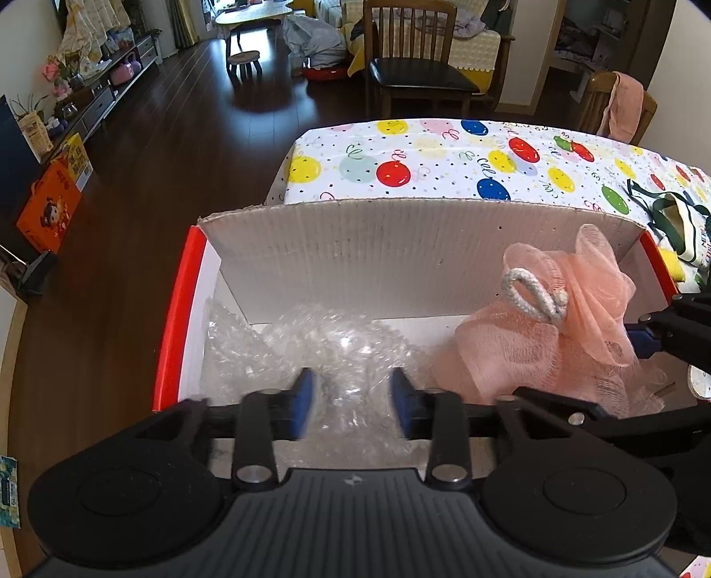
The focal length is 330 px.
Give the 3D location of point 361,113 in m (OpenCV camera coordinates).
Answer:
(0.049, -1.038, 1.693)

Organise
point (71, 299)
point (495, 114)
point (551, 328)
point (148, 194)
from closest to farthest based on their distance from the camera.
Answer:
1. point (551, 328)
2. point (71, 299)
3. point (148, 194)
4. point (495, 114)

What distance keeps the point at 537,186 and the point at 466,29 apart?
1.518m

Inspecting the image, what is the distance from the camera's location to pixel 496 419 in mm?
79

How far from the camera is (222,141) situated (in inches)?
62.73

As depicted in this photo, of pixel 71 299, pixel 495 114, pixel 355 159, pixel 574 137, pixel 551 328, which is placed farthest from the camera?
pixel 495 114

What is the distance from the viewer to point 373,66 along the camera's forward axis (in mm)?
1195

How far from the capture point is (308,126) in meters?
1.630

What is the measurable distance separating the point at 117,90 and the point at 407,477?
334.8cm

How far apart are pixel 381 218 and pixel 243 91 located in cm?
241.6

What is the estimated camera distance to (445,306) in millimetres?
229

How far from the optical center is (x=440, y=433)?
74 mm

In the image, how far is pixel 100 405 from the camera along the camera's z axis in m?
0.853

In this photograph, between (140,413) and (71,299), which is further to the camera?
(71,299)

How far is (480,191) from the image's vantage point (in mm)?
315

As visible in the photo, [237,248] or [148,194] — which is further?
[148,194]

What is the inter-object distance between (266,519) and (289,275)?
15.2 centimetres

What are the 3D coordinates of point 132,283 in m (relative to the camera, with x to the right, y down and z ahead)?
(-0.862, -0.049, 1.103)

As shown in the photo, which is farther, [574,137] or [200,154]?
[200,154]

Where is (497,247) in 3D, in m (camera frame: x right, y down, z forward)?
(0.085, -0.028, 0.180)

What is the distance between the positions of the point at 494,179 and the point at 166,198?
1496mm

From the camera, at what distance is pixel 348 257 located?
181 mm

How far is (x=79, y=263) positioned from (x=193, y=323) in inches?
63.10
